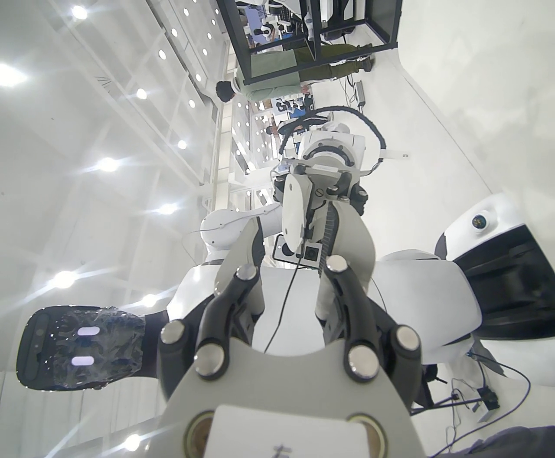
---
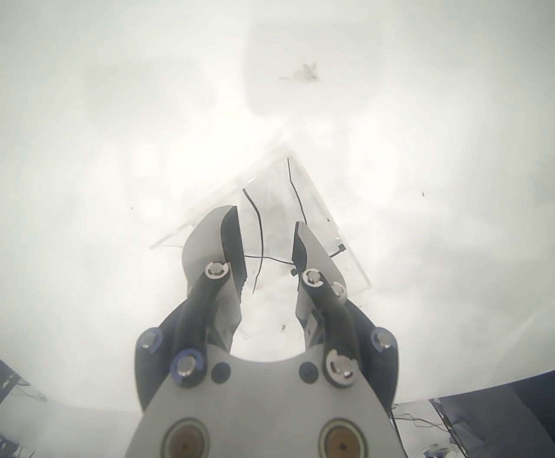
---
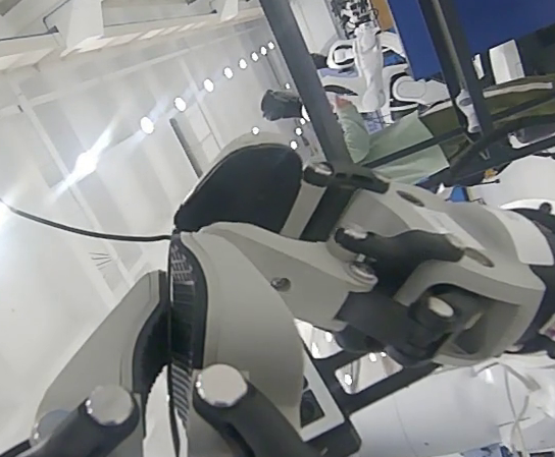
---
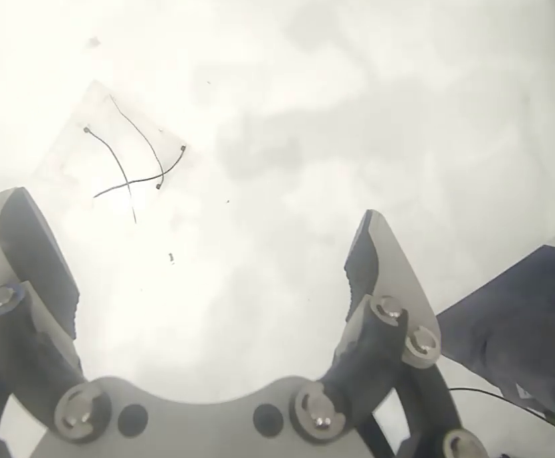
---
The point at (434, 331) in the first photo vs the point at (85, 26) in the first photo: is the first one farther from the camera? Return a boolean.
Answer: false
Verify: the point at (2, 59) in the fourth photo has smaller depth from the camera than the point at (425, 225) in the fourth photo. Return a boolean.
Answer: true
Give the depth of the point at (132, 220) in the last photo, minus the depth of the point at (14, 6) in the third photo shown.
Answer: -5.072 m
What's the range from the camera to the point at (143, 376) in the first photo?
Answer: 0.396 m
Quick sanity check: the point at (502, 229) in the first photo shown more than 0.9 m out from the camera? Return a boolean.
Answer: false
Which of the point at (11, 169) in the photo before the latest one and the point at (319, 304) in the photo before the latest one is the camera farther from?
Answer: the point at (11, 169) in the photo before the latest one
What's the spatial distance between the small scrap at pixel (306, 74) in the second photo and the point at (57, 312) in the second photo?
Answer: 0.328 m
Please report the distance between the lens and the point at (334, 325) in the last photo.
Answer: 0.365 m
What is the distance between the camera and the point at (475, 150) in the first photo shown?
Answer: 0.284 m
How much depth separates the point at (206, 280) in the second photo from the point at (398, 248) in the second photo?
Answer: 0.082 m
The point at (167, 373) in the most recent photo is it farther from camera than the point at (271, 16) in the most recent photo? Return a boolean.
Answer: true
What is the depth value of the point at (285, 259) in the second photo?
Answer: 0.167 m
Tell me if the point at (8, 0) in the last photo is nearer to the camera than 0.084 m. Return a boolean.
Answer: false
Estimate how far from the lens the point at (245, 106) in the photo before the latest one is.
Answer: 8.447 m
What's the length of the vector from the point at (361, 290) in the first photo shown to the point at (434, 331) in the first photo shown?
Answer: 0.415 m
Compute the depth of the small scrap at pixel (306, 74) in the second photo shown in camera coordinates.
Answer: 0.109 m
